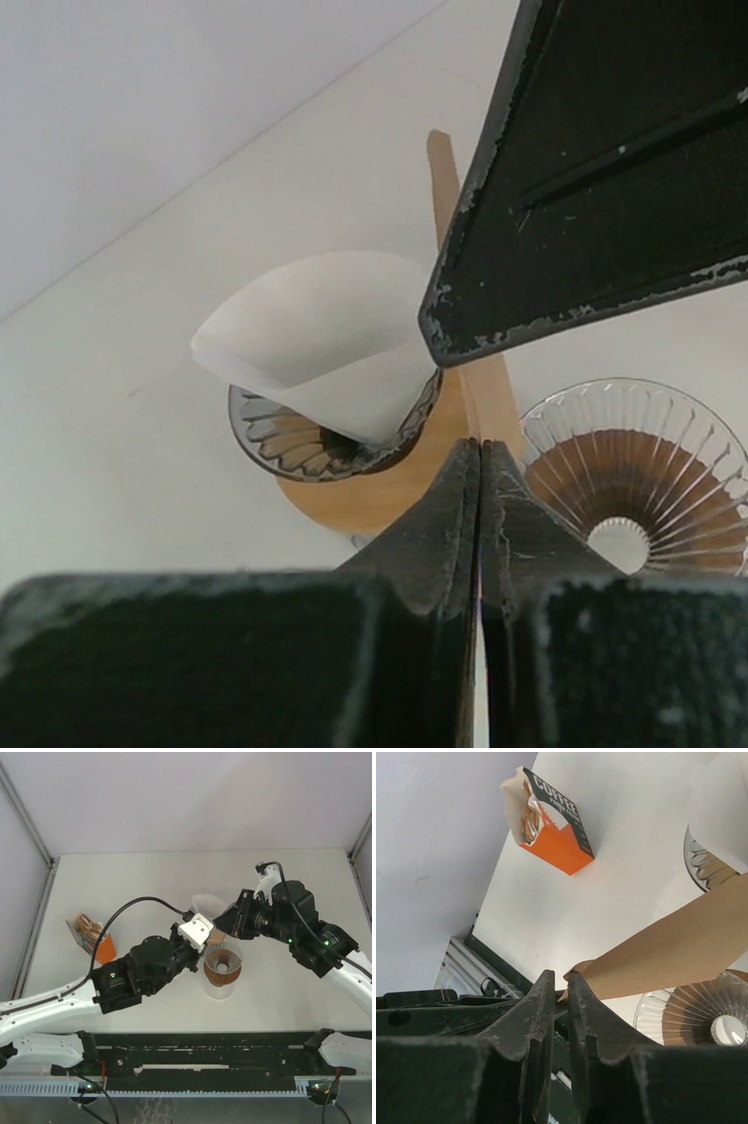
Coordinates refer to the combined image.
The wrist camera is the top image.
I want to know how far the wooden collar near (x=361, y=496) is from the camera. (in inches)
14.0in.
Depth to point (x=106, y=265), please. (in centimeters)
It's about 68.8cm away.
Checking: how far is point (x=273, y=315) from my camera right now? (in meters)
That's 0.348m.
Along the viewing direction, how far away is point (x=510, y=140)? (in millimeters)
Close to 114mm.
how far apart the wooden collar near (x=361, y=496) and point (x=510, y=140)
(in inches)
Estimated: 10.5in.
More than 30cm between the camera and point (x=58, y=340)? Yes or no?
yes
